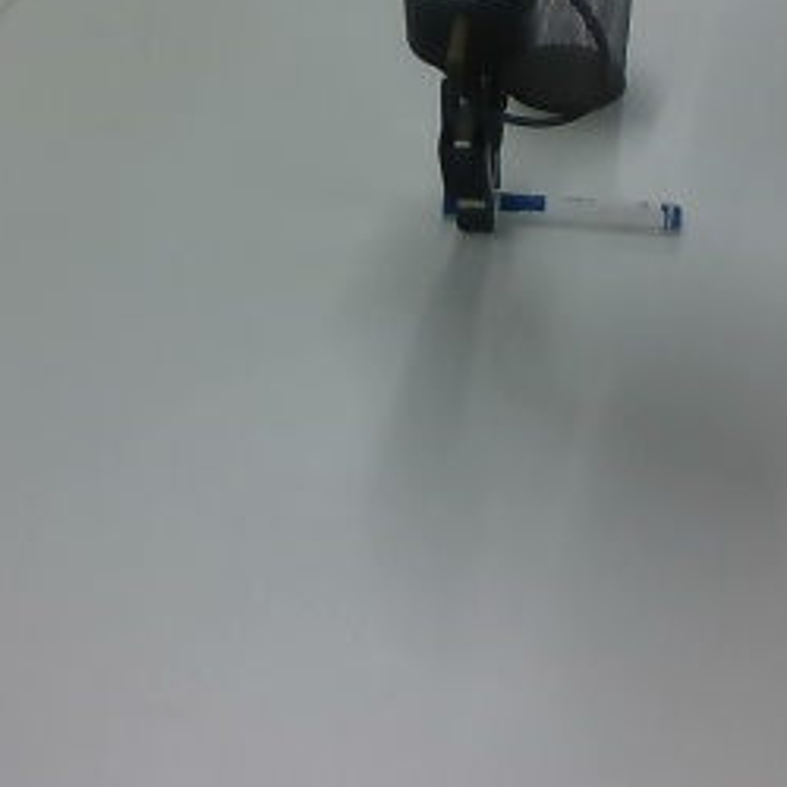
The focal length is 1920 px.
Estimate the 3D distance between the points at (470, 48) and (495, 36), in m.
0.01
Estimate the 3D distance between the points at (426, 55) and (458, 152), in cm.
5.7
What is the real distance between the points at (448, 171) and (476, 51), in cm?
7.2
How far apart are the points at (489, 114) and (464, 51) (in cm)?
5.9
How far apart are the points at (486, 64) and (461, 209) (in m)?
0.11
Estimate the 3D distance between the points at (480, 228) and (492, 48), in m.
0.13
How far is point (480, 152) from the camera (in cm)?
106.3
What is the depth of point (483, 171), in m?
1.08
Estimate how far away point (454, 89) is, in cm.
107.4
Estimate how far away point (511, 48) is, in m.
1.06
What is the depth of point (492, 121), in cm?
110.1
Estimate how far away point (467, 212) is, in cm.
113.6
